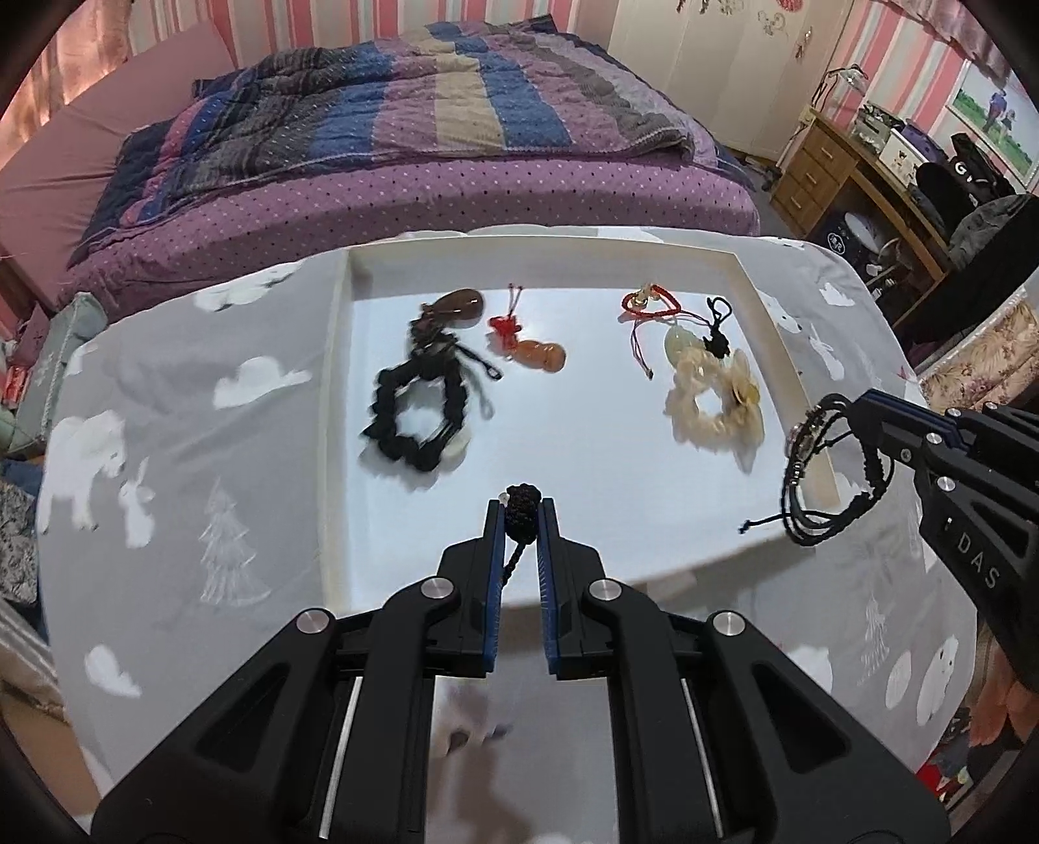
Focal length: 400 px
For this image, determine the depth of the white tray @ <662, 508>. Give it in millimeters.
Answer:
233 millimeters
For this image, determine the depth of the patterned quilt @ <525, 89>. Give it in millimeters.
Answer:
950 millimeters
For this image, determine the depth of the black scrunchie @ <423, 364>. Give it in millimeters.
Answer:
234 millimeters
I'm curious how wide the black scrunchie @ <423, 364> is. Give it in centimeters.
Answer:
5.3 centimeters
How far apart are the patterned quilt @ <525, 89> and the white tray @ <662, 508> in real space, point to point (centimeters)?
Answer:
129.0 centimeters
